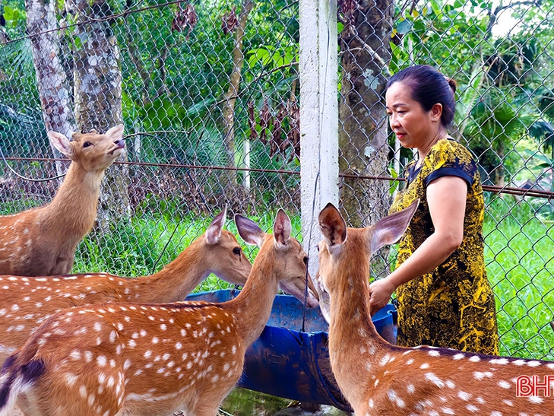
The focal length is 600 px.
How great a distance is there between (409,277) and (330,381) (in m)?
0.72

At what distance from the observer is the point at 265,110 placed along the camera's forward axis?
4347 mm

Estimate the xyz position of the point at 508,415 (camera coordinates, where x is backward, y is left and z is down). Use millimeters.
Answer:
(-1850, -710, 636)

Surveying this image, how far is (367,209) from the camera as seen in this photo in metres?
3.73

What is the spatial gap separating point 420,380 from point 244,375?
1364 mm

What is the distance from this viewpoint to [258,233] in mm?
3554

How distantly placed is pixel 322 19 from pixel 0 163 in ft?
19.6

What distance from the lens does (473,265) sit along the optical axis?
102 inches

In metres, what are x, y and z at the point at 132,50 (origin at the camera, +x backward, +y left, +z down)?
(-10.52, 2.53, -2.75)

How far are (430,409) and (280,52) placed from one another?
2856 mm

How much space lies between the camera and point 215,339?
2.98 metres

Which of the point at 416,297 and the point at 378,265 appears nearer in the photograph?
the point at 416,297

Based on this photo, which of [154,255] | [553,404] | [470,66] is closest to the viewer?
[553,404]

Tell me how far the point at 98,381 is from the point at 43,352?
0.82 feet

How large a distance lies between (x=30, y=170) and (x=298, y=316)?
4799 millimetres

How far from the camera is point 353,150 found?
374 centimetres

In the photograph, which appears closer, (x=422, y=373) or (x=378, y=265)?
(x=422, y=373)

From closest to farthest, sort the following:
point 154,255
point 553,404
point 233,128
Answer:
point 553,404 → point 233,128 → point 154,255

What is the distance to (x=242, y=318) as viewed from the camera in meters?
3.19

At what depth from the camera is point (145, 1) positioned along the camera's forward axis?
22.6ft

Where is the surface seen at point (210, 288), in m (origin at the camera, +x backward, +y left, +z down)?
(-5.14, 0.57, 0.69)

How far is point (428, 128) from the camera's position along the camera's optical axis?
2647mm

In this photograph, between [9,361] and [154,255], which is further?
[154,255]
